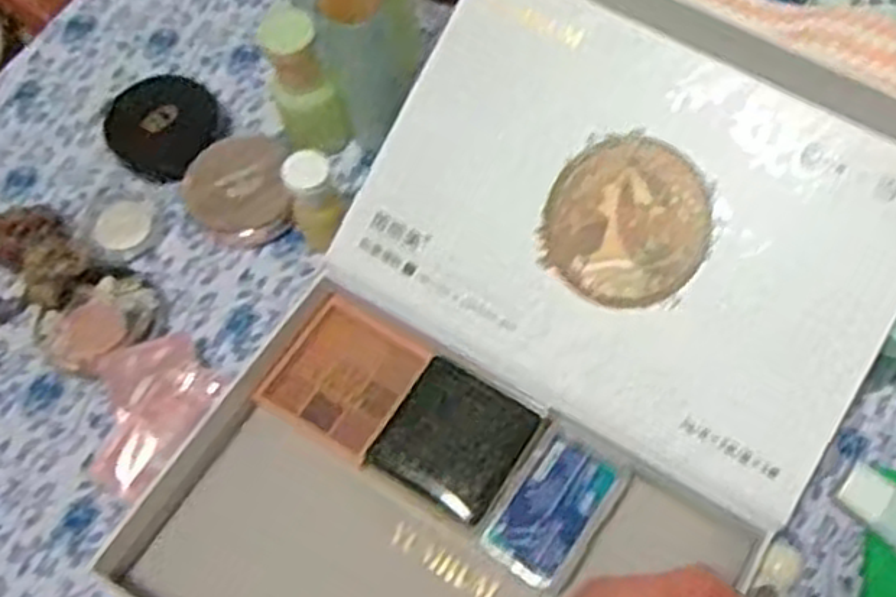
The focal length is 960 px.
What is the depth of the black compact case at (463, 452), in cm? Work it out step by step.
Edge pixels: (399, 405), (510, 474)
True size: about 7.0 cm
Size in the image = sqrt((510 - 399)^2 + (474 - 405)^2) = 131 px
Distance from the camera = focal length * true size / size in the image = 960 * 7.0 / 131 = 51.3 cm
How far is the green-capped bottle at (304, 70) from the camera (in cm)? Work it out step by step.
Edge pixels: (279, 3), (330, 156)
True size: about 9.8 cm
Size in the image = sqrt((330 - 279)^2 + (156 - 3)^2) = 161 px
Distance from the camera = focal length * true size / size in the image = 960 * 9.8 / 161 = 58.4 cm
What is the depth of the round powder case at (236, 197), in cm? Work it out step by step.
Edge pixels: (240, 135), (240, 247)
True size: about 6.9 cm
Size in the image = 247 - 135 = 112 px
Distance from the camera = focal length * true size / size in the image = 960 * 6.9 / 112 = 59.1 cm
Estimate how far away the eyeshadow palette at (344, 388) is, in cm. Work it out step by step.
Edge pixels: (380, 319), (304, 427)
True size: about 7.3 cm
Size in the image = sqrt((380 - 304)^2 + (427 - 319)^2) = 132 px
Distance from the camera = focal length * true size / size in the image = 960 * 7.3 / 132 = 53.1 cm
